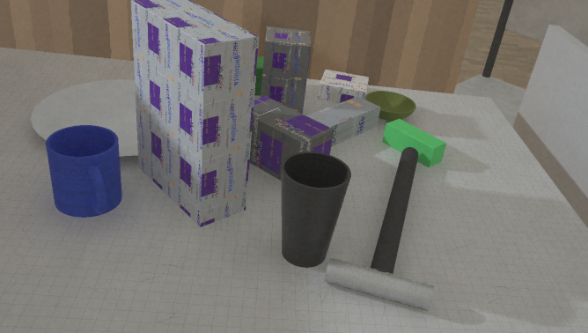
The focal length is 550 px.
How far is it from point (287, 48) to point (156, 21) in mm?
271

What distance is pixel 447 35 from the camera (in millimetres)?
1257

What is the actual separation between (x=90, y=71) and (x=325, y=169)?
563mm

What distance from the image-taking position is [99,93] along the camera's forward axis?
884 millimetres

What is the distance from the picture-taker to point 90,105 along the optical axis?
2.822ft

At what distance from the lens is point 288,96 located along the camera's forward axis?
86.3cm

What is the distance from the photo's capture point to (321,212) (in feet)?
1.822

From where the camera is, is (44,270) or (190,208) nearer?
(44,270)

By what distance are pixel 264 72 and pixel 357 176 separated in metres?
0.217

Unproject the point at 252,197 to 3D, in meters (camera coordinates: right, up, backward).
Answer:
(-0.053, -0.040, -0.704)

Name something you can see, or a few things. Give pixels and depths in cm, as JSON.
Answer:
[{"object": "bowl", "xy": [392, 105], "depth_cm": 97.8}, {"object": "cup", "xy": [311, 205], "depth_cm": 54.9}, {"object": "box", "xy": [194, 105], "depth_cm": 57.5}, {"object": "mug", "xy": [84, 170], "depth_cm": 60.5}]

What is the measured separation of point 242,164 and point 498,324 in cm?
32.5

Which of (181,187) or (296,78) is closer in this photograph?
(181,187)

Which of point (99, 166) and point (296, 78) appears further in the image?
point (296, 78)

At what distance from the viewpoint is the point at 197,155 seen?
1.966 feet

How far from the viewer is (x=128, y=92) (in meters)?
0.900

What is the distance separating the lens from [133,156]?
757 millimetres

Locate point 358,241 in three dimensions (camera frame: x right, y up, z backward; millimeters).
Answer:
(76, -89, -650)
